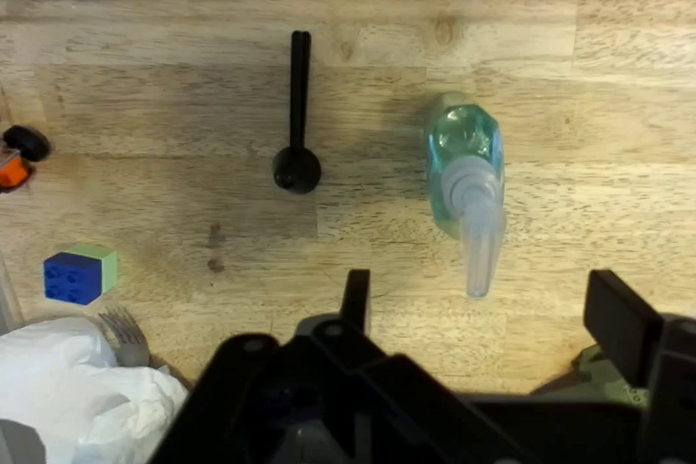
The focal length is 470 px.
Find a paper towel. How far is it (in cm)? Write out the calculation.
Location: (98, 406)
Endpoints: (40, 437), (104, 339)
Span in the image = √((104 − 40)² + (437 − 339)²) = 117 px
Physical span ≈ 9.8 cm
Depth = focal length × physical span ÷ span in the image = 470 × 9.8 ÷ 117 = 39.4 cm
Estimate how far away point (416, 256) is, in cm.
36.9
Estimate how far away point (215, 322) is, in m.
0.405
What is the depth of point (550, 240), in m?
0.355
